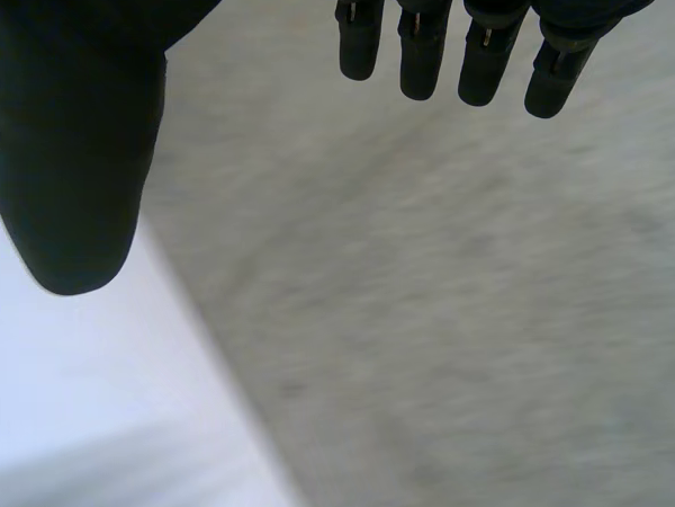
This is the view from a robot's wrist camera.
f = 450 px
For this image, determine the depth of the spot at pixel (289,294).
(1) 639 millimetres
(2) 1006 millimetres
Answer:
(1) 639 millimetres
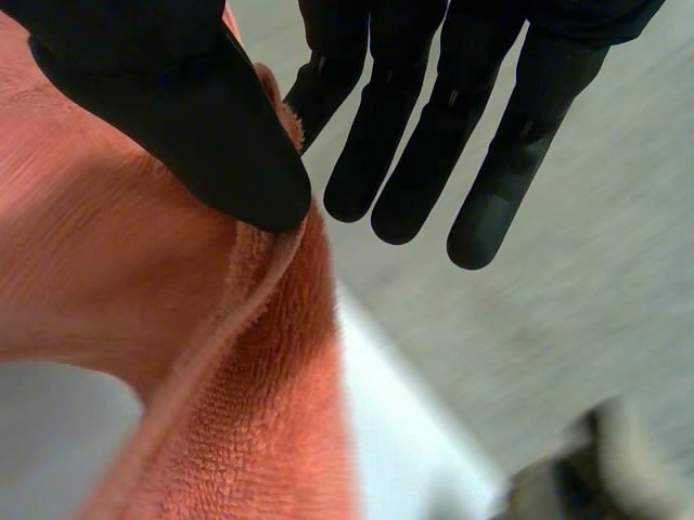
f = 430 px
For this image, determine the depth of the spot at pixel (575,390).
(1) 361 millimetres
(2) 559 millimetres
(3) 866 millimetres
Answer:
(2) 559 millimetres
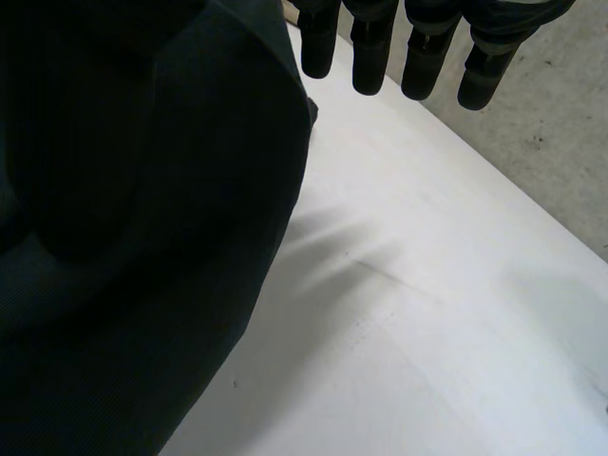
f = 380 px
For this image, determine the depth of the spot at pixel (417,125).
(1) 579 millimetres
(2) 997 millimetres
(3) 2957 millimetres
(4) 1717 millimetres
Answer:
(1) 579 millimetres
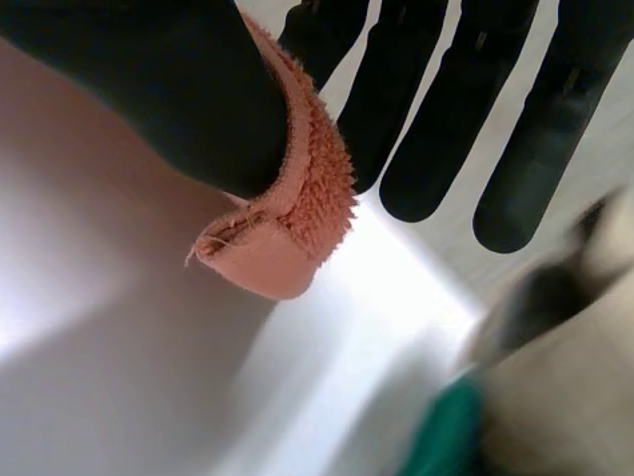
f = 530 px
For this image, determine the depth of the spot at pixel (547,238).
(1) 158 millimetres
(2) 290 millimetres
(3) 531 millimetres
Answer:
(3) 531 millimetres
